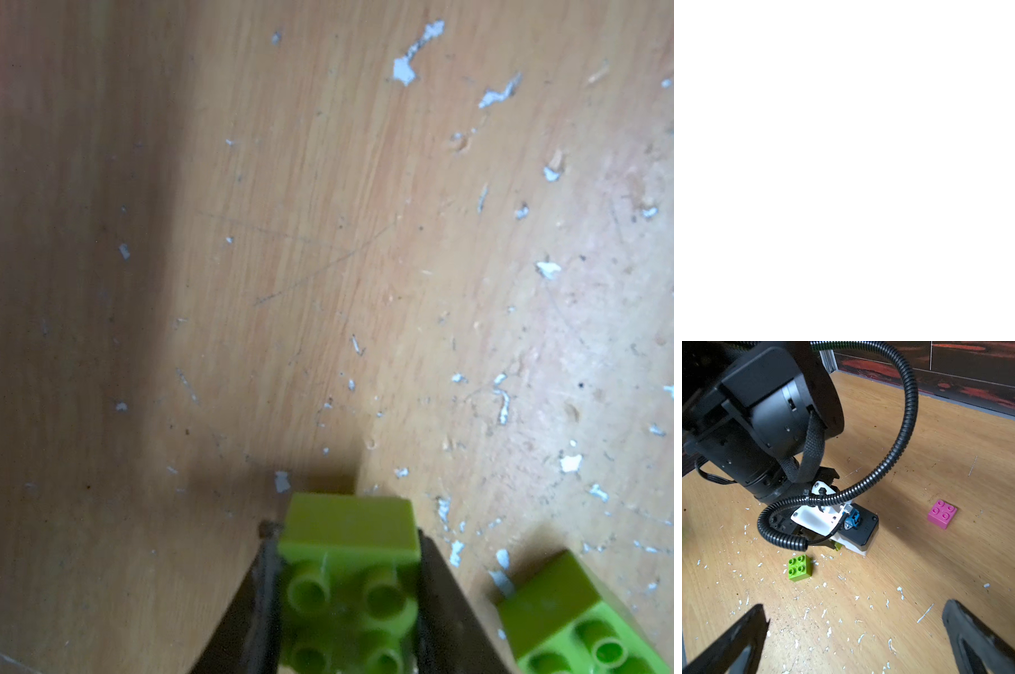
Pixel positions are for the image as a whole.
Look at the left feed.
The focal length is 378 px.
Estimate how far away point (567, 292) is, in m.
0.105
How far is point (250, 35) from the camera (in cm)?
9.7
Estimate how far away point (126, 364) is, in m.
0.116
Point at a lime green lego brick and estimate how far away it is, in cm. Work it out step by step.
Position in the image: (348, 559)
Opposite edges: (280, 583), (417, 583)
Apparent span = 417 - 280 = 137 px
True span ≈ 2.9 cm
Distance from the camera = focal length · true span / apparent span = 378 · 2.9 / 137 = 8.0 cm
